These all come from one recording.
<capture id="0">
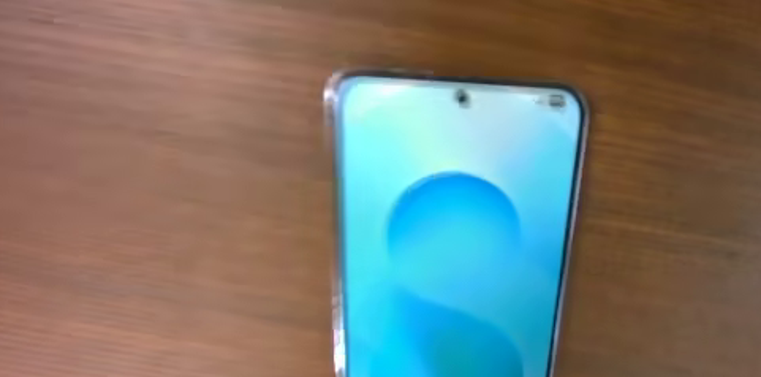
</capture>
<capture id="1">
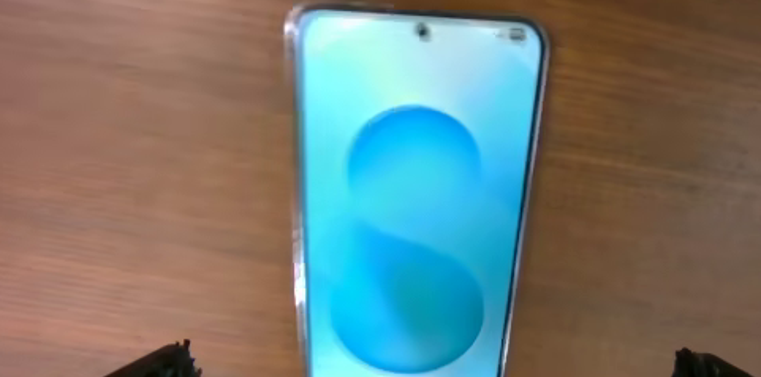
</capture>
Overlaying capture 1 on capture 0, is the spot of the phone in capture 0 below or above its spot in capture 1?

Below

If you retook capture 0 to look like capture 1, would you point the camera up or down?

Down

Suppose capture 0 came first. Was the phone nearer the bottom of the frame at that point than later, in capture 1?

Yes

